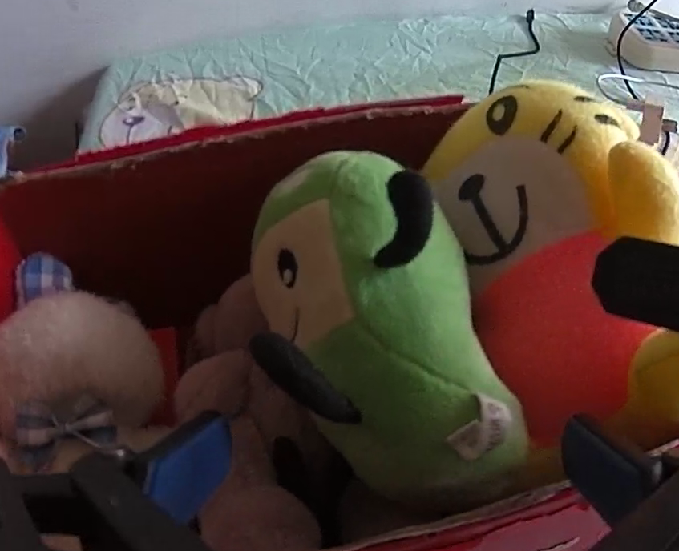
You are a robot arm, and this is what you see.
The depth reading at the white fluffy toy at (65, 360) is 20.1 cm.
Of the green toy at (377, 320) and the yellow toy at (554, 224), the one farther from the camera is the yellow toy.
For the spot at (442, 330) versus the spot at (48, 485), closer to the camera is the spot at (48, 485).
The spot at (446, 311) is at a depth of 17.2 cm.
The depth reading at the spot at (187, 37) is 60.3 cm.
